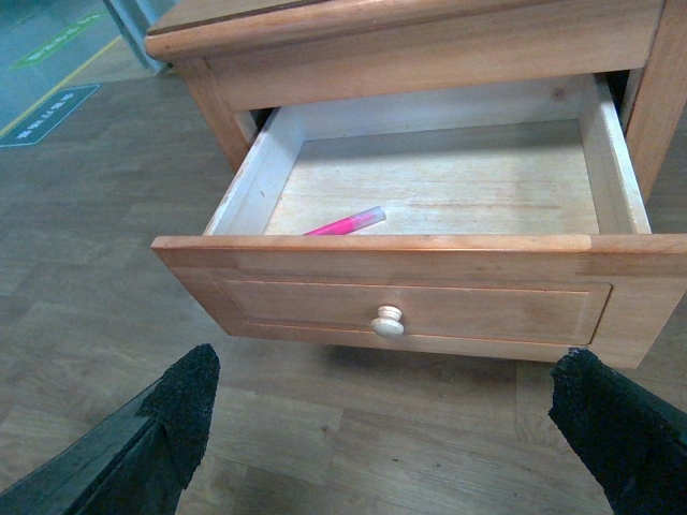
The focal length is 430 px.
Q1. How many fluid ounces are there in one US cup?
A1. 8 fluid ounces

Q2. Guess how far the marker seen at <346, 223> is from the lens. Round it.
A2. Roughly 44 cm from the viewpoint.

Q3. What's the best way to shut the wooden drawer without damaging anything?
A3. Push gently on the middle of its front panel until it slides fully in.

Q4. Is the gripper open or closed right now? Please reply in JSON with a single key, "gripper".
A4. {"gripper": "open"}

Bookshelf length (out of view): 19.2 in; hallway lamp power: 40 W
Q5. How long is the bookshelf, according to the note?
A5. 19.2 in

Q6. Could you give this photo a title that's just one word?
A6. Drawer

